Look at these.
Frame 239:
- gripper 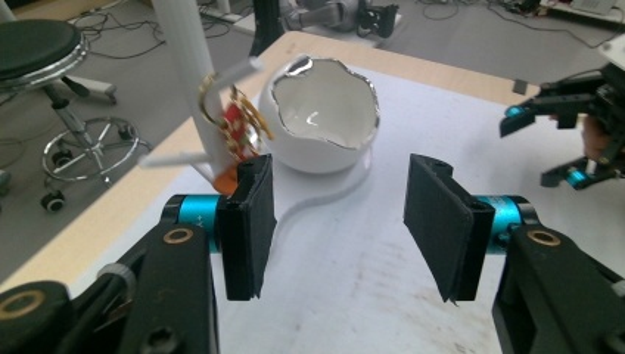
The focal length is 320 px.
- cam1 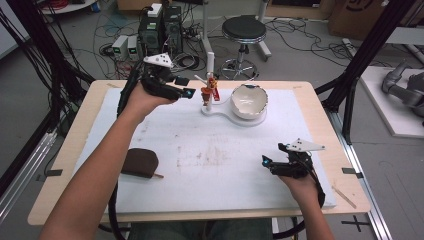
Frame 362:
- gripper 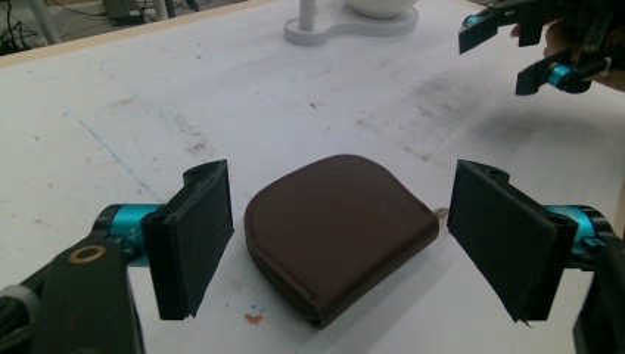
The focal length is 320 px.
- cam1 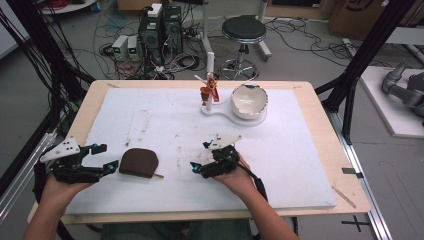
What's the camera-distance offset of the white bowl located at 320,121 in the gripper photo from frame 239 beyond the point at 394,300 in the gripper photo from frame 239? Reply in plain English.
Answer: Something like 99 millimeters.
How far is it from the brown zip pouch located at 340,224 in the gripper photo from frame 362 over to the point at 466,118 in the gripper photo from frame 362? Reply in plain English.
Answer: roughly 224 millimeters
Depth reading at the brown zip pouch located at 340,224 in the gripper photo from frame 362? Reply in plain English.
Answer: That's 186 millimeters.
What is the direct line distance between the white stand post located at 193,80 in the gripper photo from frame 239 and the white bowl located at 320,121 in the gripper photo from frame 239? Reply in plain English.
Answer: Just about 234 millimeters.
